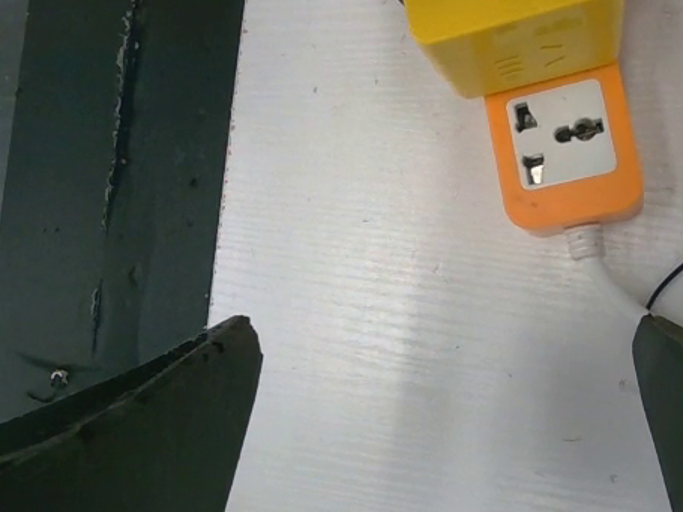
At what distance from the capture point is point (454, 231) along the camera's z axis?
0.856 feet

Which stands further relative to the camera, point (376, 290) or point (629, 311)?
point (376, 290)

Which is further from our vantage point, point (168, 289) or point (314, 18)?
point (168, 289)

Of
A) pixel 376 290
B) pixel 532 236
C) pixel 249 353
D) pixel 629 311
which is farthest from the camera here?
pixel 376 290

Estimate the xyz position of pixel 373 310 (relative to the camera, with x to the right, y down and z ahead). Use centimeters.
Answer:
(1.4, 2.3, 27.4)

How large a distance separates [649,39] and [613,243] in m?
0.080

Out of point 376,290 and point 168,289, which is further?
point 168,289

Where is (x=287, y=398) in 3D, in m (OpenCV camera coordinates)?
(-0.022, 0.062, 0.289)

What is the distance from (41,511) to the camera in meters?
0.079

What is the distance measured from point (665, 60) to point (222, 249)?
0.204 meters

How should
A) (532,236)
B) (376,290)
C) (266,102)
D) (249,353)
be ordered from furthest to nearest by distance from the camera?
1. (266,102)
2. (376,290)
3. (532,236)
4. (249,353)

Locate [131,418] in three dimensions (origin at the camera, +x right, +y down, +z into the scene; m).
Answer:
(-0.029, 0.023, 0.098)

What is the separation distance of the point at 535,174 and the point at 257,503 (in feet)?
0.612

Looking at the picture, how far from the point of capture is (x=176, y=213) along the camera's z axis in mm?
320

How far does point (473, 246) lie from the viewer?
257 millimetres

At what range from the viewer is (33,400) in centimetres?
34.7

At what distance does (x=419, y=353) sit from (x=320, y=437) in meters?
0.058

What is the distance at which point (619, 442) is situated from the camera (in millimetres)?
229

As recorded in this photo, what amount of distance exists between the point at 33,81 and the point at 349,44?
0.568 ft

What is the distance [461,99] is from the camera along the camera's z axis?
0.862 feet

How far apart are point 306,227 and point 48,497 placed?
0.214 m

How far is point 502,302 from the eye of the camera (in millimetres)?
251

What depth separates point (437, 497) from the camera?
25.8 cm
